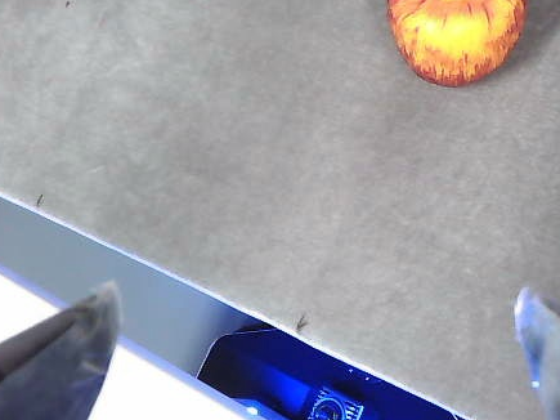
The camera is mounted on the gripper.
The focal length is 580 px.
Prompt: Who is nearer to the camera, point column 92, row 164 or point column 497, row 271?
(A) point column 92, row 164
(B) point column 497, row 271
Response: B

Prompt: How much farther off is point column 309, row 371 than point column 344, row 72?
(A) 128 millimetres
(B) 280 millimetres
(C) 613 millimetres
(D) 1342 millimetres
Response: C

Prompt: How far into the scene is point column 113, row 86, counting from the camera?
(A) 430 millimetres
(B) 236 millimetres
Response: A

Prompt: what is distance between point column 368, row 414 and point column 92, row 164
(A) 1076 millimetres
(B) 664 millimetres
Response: B

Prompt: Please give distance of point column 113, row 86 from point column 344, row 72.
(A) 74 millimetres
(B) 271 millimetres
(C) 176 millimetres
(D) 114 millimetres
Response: C

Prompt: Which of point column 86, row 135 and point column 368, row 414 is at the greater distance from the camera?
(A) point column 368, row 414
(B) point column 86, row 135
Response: A

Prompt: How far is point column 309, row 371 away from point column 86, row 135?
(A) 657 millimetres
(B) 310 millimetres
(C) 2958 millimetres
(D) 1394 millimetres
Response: A

